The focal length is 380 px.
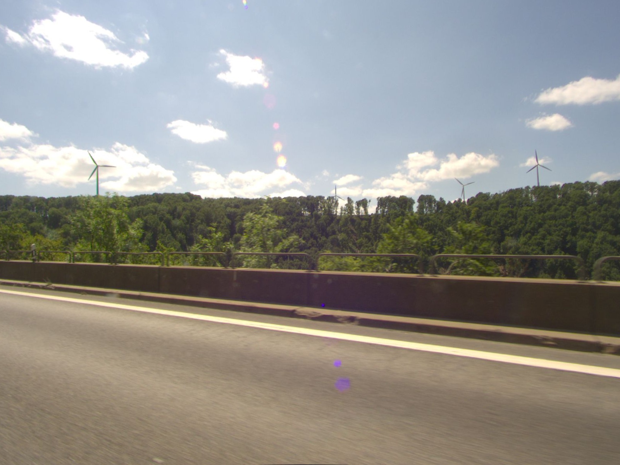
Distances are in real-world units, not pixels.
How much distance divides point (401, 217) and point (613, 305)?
377 inches

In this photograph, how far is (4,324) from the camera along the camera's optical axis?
720 centimetres

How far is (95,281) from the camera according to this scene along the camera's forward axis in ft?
40.8

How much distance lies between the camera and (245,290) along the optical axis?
917 cm

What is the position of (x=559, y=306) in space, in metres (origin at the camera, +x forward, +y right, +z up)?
(5.97, 3.88, -1.11)

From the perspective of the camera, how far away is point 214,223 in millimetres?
22823

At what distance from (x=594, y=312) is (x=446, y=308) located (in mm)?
2115

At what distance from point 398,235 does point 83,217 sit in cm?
2180

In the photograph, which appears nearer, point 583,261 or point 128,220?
point 583,261

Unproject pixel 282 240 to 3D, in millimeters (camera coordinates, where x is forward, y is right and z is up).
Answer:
(15511, -1136, -327)

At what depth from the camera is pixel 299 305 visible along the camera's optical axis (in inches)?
328

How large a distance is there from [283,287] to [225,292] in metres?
1.78

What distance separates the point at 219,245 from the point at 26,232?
21.9 meters

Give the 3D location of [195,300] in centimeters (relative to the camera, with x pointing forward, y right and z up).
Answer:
(916, -279, -158)

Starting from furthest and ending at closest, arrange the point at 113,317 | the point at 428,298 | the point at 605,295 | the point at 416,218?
the point at 416,218
the point at 113,317
the point at 428,298
the point at 605,295

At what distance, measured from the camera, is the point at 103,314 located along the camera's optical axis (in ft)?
26.4

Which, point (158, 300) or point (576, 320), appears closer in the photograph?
point (576, 320)

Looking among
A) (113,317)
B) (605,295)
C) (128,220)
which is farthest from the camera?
(128,220)

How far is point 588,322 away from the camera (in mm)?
5774

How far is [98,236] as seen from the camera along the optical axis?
2221 cm

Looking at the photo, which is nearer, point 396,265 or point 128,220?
point 396,265

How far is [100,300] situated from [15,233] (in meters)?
33.8

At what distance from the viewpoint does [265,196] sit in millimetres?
15482
